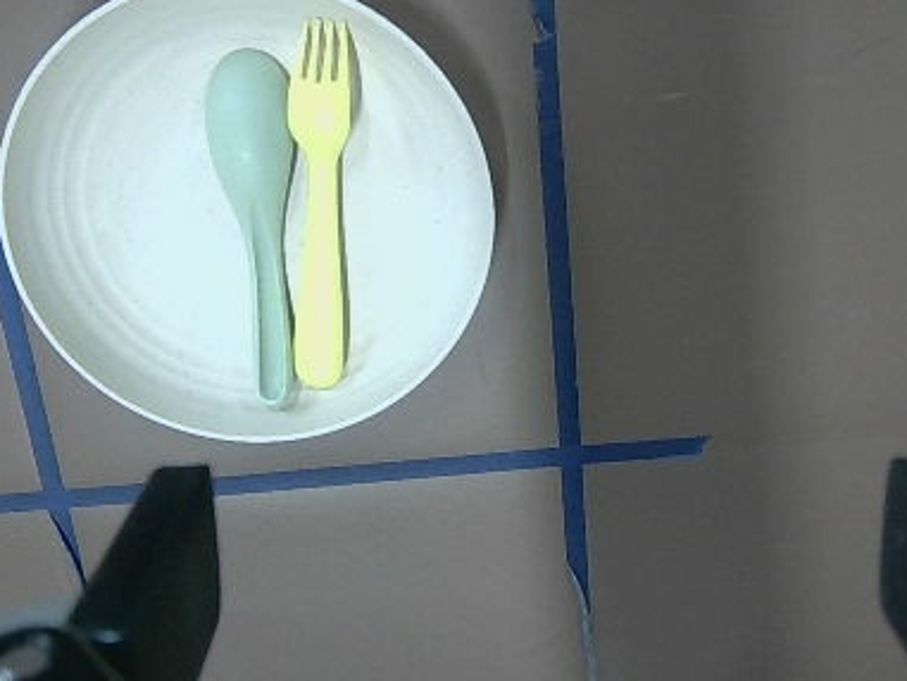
from the fingertips, is the plate at column 127, row 225 under 10 cm away
Answer in JSON.

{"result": false}

